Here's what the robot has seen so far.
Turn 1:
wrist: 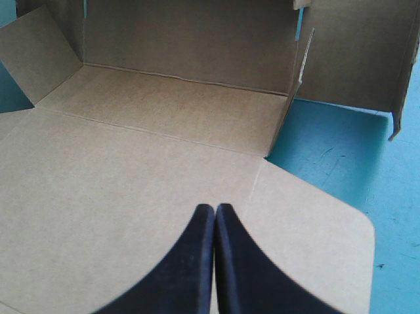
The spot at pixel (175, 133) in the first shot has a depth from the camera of 0.335 m.
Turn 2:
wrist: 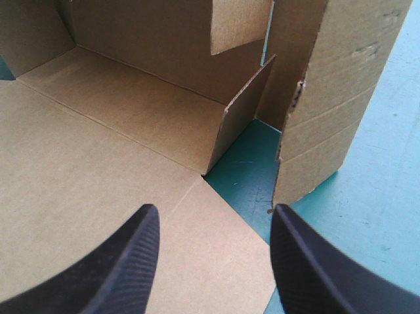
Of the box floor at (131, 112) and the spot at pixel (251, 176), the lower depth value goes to the spot at pixel (251, 176).
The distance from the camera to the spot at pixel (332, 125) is 0.228 m.
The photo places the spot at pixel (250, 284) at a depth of 0.236 m.
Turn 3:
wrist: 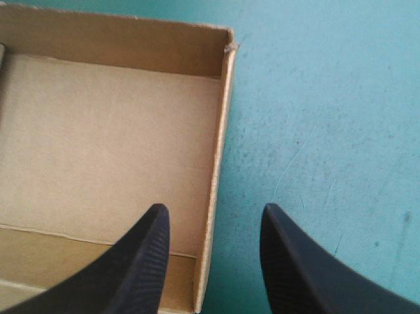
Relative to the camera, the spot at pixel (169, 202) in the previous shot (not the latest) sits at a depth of 0.281 m.
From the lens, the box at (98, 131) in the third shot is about 0.322 m away.
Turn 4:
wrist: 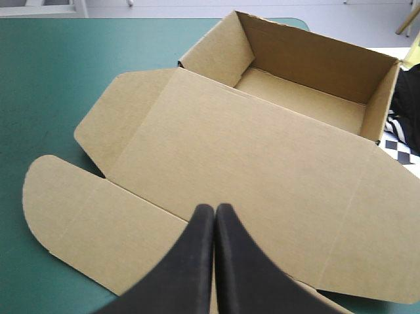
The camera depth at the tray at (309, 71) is 0.574 m.
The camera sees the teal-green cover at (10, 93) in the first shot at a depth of 0.385 m.
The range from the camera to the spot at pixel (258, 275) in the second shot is 0.240 m.
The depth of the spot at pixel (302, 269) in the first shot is 0.239 m.
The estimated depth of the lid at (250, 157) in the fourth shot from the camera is 0.369 m.
